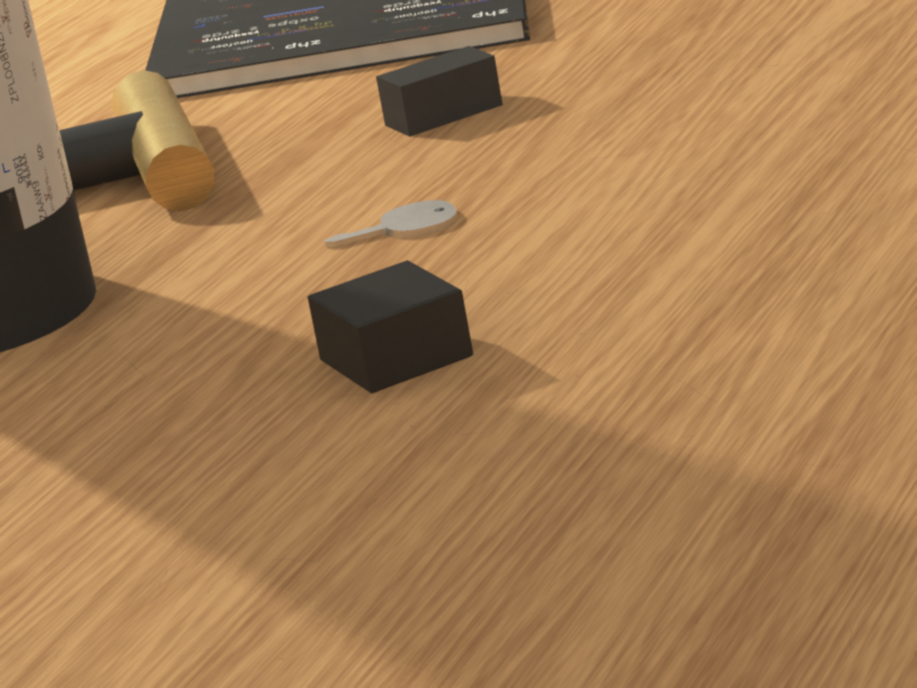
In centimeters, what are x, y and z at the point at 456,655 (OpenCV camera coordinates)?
(-0.1, 8.1, 71.6)

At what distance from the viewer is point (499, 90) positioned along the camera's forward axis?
111.7cm

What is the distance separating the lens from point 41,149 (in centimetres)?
96.0

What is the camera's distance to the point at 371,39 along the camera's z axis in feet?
3.936

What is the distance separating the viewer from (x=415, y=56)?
119.7 centimetres

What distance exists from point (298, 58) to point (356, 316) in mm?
346

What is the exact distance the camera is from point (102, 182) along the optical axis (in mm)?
1109

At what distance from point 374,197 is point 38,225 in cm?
14.3

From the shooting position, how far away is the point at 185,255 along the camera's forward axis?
3.352 ft

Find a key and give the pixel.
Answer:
[405,223]

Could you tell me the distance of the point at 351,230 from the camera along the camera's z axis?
1.017 m

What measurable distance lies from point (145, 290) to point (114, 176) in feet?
0.396

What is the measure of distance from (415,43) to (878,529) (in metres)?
0.509

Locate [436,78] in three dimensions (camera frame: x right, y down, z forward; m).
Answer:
(-0.009, -0.106, 1.102)

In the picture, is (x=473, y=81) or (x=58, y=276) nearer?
(x=58, y=276)

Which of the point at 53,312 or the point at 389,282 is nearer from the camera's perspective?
the point at 389,282

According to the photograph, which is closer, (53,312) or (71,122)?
(53,312)

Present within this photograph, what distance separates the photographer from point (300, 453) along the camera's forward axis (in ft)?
2.775

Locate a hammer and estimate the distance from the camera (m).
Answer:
[142, 145], 1.079 m
